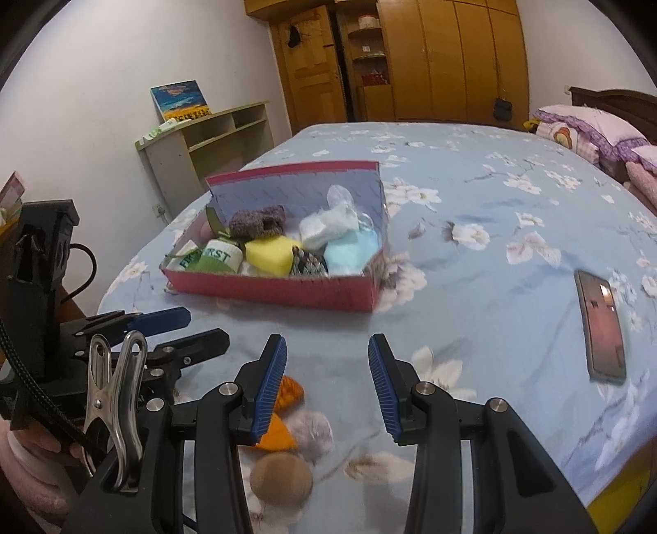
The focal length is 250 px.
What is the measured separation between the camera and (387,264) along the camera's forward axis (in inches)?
10.99

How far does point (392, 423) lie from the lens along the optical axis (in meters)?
0.07

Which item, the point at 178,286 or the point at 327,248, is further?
the point at 178,286

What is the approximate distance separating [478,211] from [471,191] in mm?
104

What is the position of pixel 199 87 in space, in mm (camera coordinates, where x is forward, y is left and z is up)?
(1442, 1066, 1555)

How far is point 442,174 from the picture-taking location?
481 mm

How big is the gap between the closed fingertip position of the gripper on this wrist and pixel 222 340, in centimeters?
7.9

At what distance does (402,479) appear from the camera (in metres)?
0.12

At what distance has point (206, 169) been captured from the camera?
5.583 ft

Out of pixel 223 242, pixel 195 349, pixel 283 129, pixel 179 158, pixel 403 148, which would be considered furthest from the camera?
pixel 283 129

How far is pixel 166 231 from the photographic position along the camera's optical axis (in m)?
0.47

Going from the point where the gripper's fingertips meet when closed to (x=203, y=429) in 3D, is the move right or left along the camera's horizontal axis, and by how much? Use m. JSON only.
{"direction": "left", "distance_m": 0.037}

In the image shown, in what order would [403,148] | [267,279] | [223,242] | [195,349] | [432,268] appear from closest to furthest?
[195,349], [267,279], [432,268], [223,242], [403,148]

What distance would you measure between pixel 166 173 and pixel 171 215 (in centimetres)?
31.3

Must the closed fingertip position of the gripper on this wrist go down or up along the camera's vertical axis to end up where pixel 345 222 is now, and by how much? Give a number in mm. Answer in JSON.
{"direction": "up", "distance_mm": 95}

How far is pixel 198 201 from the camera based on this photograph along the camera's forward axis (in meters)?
0.59

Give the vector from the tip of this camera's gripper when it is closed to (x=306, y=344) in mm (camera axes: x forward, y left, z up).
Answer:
(99, 22, -27)

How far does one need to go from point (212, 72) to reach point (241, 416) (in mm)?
2551

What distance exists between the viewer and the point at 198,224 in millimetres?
355

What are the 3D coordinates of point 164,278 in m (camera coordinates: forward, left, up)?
(0.332, 0.255, -0.004)

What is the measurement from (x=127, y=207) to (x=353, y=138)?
132.4 centimetres

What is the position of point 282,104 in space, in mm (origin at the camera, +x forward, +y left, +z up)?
(2783, 625, 2296)

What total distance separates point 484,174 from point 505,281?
0.39 metres

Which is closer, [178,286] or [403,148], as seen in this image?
[178,286]

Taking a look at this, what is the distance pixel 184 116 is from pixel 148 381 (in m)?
1.94

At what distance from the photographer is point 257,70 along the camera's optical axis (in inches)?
82.50

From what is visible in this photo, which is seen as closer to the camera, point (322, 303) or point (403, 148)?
point (322, 303)
